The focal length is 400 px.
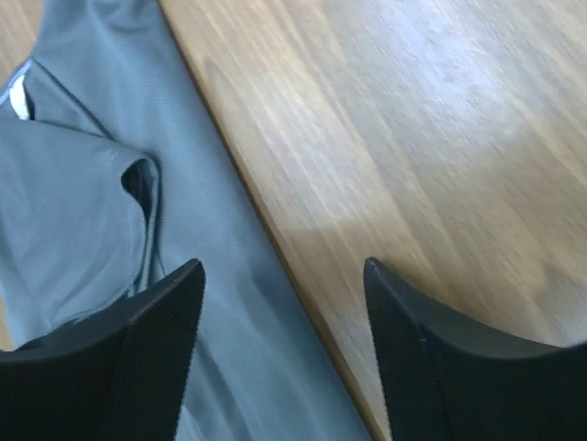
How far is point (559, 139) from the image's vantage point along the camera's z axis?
11.5 cm

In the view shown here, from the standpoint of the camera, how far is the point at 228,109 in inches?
6.86

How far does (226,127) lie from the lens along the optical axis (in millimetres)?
176

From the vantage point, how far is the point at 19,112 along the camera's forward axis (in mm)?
250

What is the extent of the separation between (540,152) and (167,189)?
154 millimetres

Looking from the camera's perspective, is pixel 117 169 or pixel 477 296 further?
pixel 117 169

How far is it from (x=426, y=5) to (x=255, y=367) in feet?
0.52

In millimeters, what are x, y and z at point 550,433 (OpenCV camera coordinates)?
(30, 25, 46)

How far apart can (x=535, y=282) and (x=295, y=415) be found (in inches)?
4.42

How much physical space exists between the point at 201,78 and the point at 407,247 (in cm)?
11.6

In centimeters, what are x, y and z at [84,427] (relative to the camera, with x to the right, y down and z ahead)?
(-3.6, 3.6, 7.0)

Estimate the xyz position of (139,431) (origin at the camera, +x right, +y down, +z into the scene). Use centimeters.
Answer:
(-3.5, 4.9, 9.2)

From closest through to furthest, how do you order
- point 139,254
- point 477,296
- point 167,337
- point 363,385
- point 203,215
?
point 167,337
point 477,296
point 363,385
point 203,215
point 139,254

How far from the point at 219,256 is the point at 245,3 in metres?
0.11

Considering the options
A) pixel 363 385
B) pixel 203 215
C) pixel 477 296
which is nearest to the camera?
pixel 477 296

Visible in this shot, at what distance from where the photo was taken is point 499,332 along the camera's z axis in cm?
8.2

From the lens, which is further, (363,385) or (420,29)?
(363,385)

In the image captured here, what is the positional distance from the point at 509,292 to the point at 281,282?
0.280 ft

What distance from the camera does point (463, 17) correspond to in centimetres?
12.3

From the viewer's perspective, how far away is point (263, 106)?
165 millimetres

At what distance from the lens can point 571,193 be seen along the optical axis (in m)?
0.12

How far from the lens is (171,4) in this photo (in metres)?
0.18
